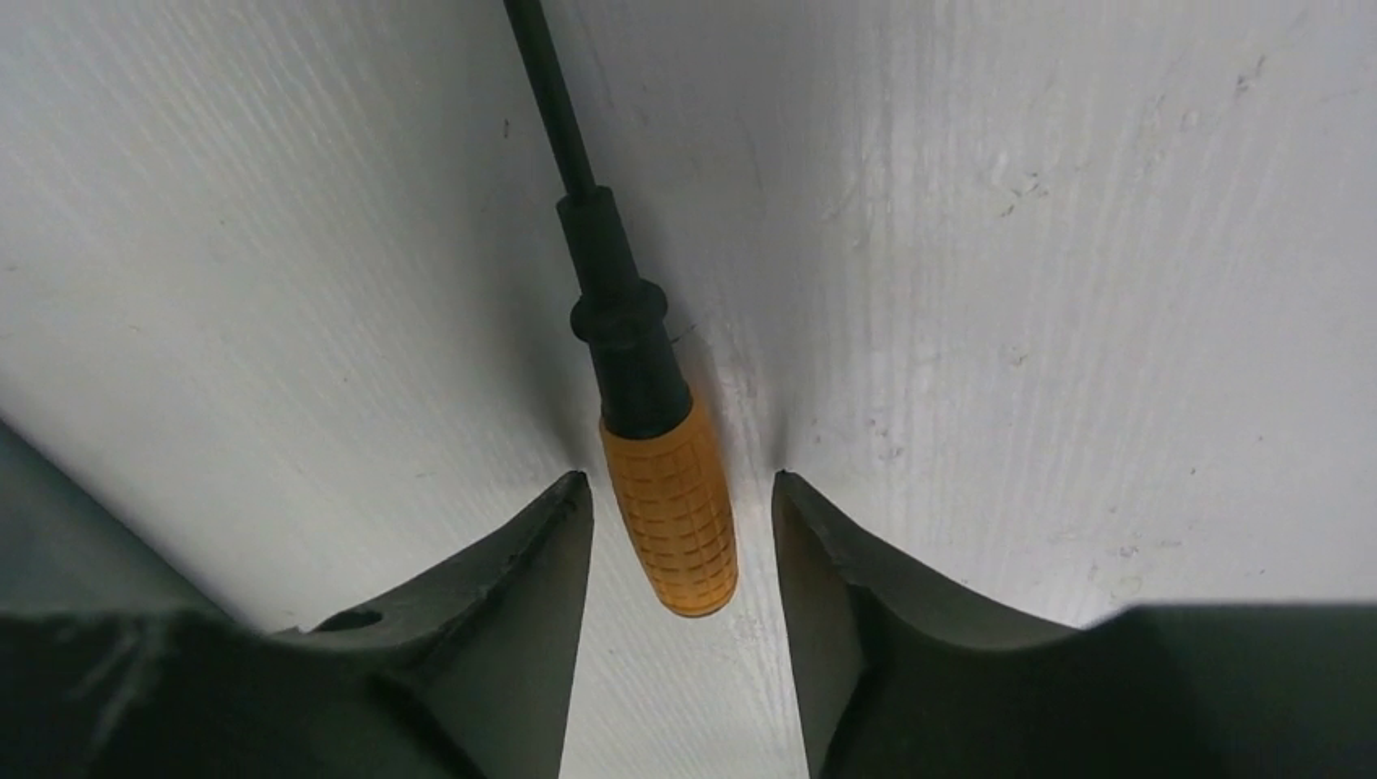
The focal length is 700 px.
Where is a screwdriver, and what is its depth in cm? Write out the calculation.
Position in the image: (661, 453)
Opposite edges: (571, 316), (663, 292)
Size in the image = √((663 − 571)² + (316 − 292)²) = 95 px
Real size ≈ 1.6 cm
Depth = focal length × real size / size in the image = 700 × 1.6 / 95 = 11.8 cm
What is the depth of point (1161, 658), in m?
0.03
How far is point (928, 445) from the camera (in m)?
0.15
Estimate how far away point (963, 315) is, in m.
0.12
